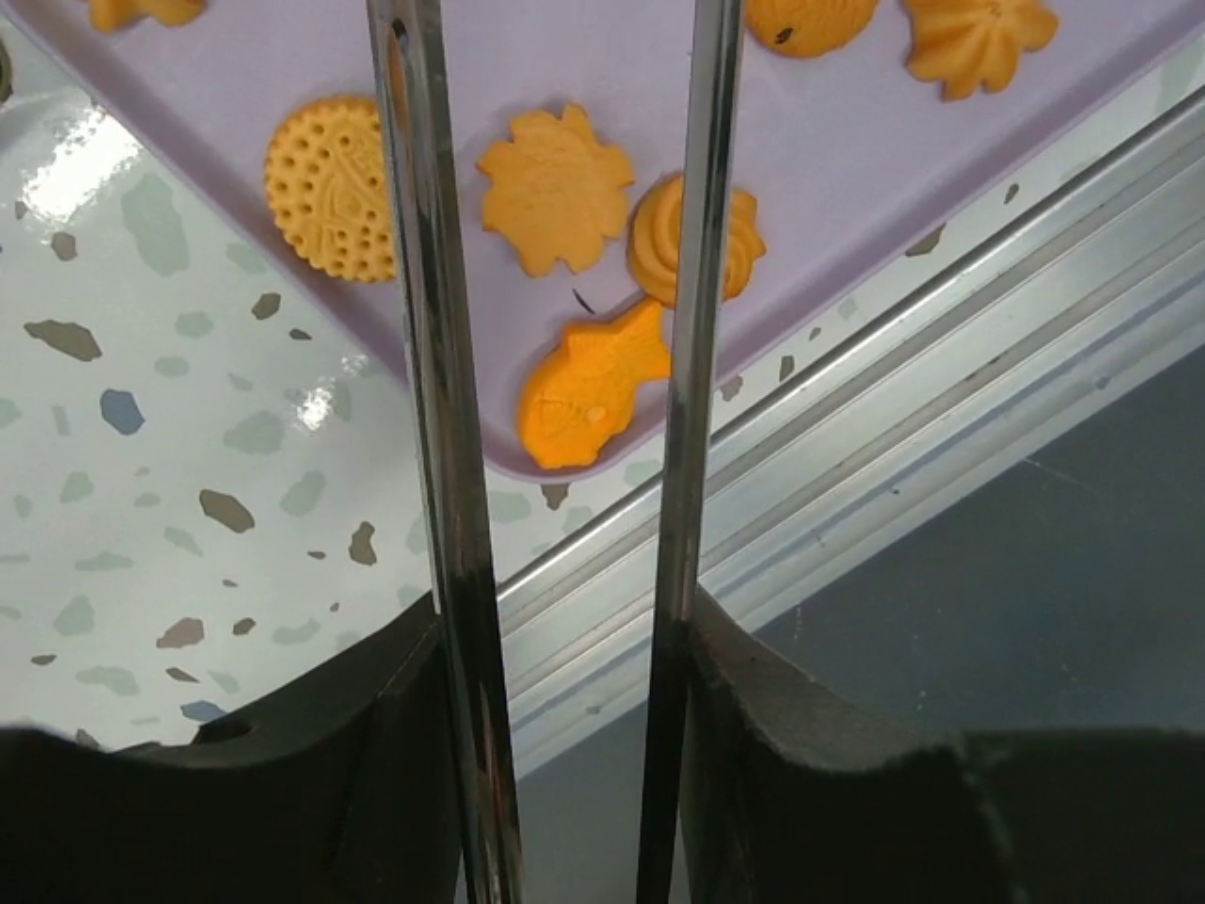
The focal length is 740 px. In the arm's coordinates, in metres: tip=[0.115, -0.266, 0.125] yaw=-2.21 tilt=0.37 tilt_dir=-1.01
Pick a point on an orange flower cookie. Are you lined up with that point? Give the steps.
Orange flower cookie: at (554, 202)
Spot straight below the gripper: (543, 399)
Gap right in the picture ~ 0.005 m
Gap up in the picture ~ 0.059 m
Picture right, in the arm's axes = (cos(yaw), sin(yaw)) = (cos(-2.21), sin(-2.21)) = (-0.597, -0.803)
Picture up, in the arm's axes = (-sin(yaw), cos(yaw)) = (0.803, -0.597)
Move = gap right * picture right + gap up * picture up = 0.005 * (-0.597, -0.803) + 0.059 * (0.803, -0.597) = (0.044, -0.039) m
Target = tip + move = (0.115, -0.266) + (0.044, -0.039) = (0.159, -0.305) m
Length of the move = sqrt(0.044**2 + (-0.039)**2) = 0.059 m
Lined up (within 0.02 m)? 0.059 >= 0.02, so no
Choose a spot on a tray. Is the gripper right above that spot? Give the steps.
Tray: at (855, 159)
Spot straight below the gripper: (543, 399)
Gap right in the picture ~ 0.098 m
Gap up in the picture ~ 0.068 m
Picture right, in the arm's axes = (cos(yaw), sin(yaw)) = (cos(-2.21), sin(-2.21)) = (-0.597, -0.803)
Picture up, in the arm's axes = (-sin(yaw), cos(yaw)) = (0.803, -0.597)
Move = gap right * picture right + gap up * picture up = 0.098 * (-0.597, -0.803) + 0.068 * (0.803, -0.597) = (-0.004, -0.119) m
Target = tip + move = (0.115, -0.266) + (-0.004, -0.119) = (0.111, -0.385) m
Length of the move = sqrt((-0.004)**2 + (-0.119)**2) = 0.119 m
Lined up (within 0.02 m)? 0.119 >= 0.02, so no
